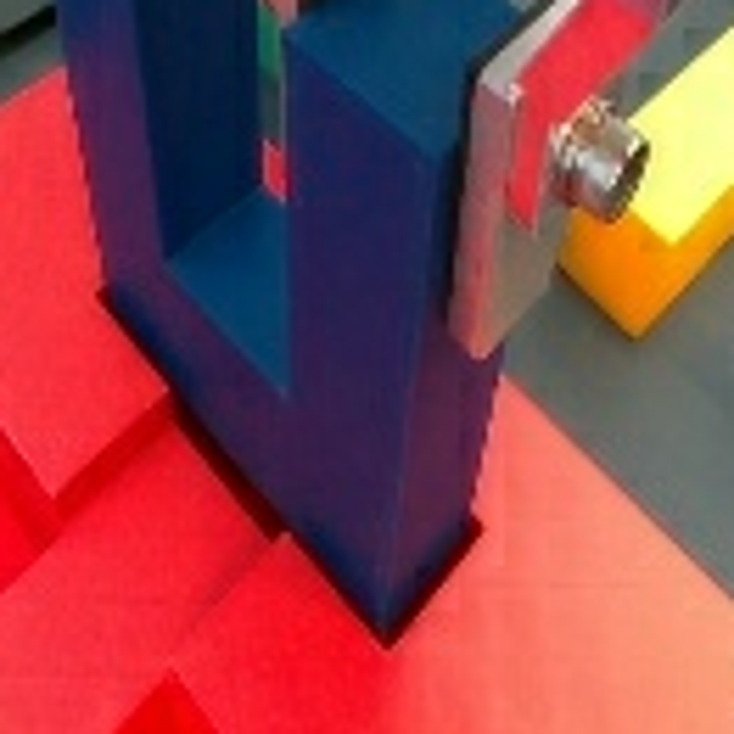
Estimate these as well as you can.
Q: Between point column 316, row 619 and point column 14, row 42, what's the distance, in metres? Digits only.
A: 0.253
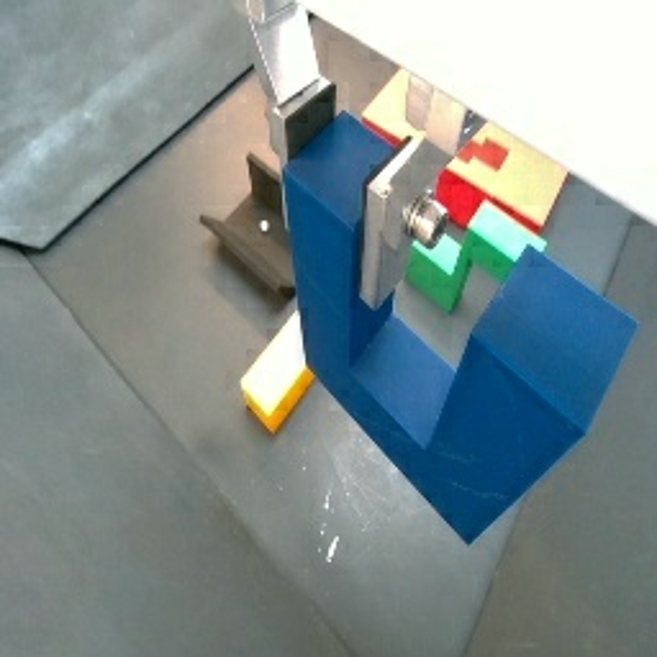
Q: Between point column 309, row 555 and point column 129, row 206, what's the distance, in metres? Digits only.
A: 0.390
